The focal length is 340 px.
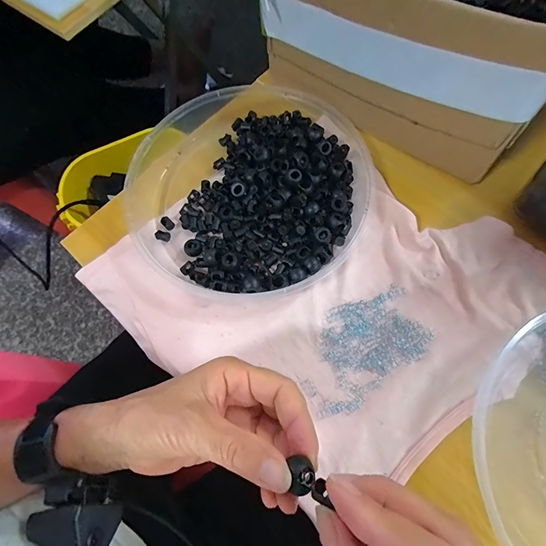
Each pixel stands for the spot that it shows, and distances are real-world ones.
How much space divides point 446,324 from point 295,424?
180 millimetres

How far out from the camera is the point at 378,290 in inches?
12.33

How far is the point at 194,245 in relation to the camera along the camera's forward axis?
1.096ft

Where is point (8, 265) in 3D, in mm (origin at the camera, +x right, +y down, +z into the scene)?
(-714, -20, 913)

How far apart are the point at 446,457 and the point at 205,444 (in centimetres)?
20.0

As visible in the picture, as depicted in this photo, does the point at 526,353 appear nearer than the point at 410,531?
No

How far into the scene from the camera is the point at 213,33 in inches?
42.42

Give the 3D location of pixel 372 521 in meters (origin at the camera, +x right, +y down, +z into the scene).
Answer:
(0.039, 0.097, 0.132)

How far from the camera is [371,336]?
299 millimetres

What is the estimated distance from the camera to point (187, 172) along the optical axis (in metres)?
0.376

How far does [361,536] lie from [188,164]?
357 millimetres

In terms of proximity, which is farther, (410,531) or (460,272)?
(460,272)

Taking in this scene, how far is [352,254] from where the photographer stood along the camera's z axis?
32.6 centimetres

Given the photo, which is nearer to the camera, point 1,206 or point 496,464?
point 496,464

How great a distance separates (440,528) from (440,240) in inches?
9.69

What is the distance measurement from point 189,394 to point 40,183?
29.02 inches

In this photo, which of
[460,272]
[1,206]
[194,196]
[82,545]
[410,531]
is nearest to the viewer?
[410,531]

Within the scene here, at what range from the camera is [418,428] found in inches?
10.72

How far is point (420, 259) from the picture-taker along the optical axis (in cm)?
31.9

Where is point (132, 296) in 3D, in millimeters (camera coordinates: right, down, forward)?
(-135, 23, 326)

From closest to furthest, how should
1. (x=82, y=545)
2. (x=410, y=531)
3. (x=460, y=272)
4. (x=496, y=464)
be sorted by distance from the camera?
1. (x=410, y=531)
2. (x=82, y=545)
3. (x=496, y=464)
4. (x=460, y=272)

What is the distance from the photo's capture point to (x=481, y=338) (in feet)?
0.945

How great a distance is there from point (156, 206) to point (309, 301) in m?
0.194
